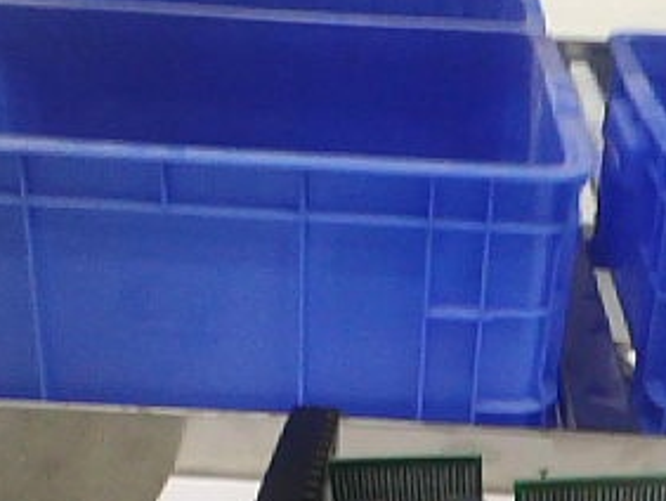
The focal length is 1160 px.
- Give me the range from the camera to the spot at column 86, row 324. (in millimeters) Answer in a sentence.
- Looking through the camera, the spot at column 86, row 324 is about 616 millimeters away.
- Quick one: depth of the spot at column 159, row 72? (in millimeters) Answer in a sentence.
- The estimated depth of the spot at column 159, row 72 from the camera is 880 millimeters.
- Need depth of the spot at column 490, row 348 from the camera. (in millimeters) Answer in a sentence.
- The spot at column 490, row 348 sits 601 millimeters from the camera.
- Do you think the spot at column 466, row 246 or the spot at column 435, row 102 is closer to the camera? Answer in a sentence.
- Of the spot at column 466, row 246 and the spot at column 435, row 102, the shallower in depth is the spot at column 466, row 246.
